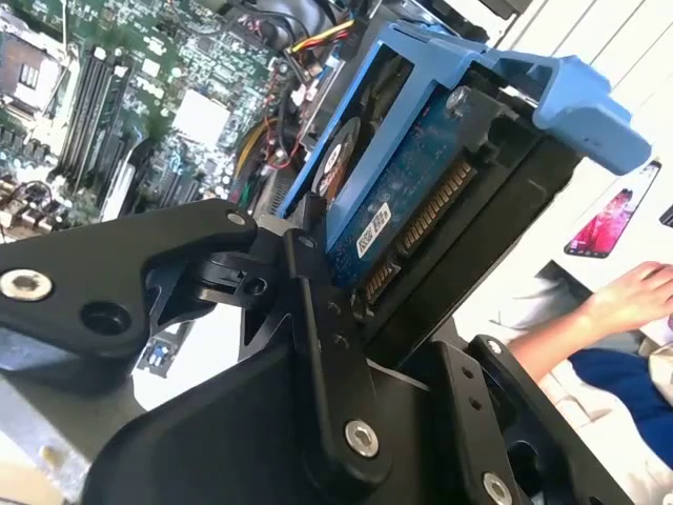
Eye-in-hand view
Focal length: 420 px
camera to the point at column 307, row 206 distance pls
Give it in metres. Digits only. 0.146
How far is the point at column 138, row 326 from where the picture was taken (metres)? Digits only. 0.067
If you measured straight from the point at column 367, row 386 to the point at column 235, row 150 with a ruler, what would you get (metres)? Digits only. 0.401
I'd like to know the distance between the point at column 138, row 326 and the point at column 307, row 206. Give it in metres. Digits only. 0.086
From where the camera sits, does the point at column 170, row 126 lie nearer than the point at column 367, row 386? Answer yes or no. no
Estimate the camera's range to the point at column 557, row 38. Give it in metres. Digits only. 0.396
